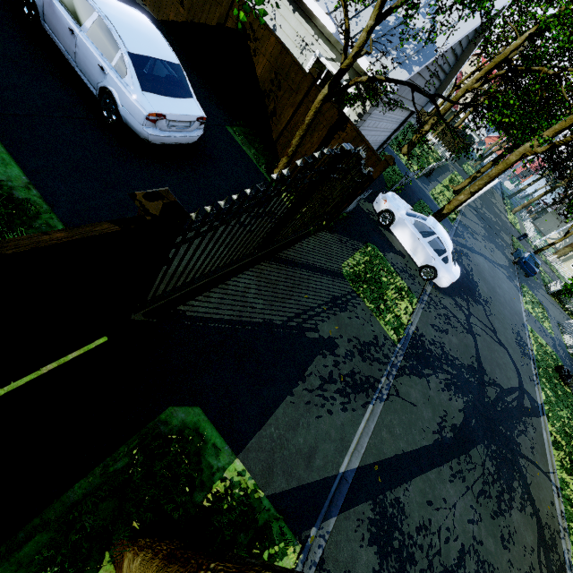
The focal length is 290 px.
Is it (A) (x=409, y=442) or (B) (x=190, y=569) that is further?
(A) (x=409, y=442)

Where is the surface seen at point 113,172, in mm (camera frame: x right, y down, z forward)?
(-3194, -2104, 5281)

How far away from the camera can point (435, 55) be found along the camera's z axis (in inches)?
316

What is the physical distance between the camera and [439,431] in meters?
7.21

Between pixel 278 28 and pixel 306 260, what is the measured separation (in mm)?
7920

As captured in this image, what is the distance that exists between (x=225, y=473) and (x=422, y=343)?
23.7ft

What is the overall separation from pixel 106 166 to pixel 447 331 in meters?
11.2

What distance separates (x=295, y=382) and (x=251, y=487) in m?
1.80

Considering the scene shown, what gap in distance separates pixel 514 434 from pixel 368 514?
7507 mm

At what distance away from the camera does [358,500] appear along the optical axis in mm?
4988

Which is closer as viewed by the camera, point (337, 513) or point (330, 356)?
point (337, 513)

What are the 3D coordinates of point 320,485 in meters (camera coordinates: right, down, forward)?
(0.55, 3.28, 4.71)

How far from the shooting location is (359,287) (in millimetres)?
8352

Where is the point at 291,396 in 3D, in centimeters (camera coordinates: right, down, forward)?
(9, 198, 518)

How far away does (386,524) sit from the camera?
5.05 m

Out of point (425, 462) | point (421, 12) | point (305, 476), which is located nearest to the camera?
point (305, 476)

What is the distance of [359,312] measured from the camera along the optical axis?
25.4 ft

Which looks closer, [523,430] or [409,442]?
[409,442]

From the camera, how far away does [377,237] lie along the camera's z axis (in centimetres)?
1089

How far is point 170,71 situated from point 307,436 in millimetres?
8091

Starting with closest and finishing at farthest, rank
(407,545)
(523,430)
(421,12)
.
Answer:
(407,545), (421,12), (523,430)

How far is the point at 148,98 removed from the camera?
533cm

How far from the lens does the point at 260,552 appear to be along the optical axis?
3.77 meters
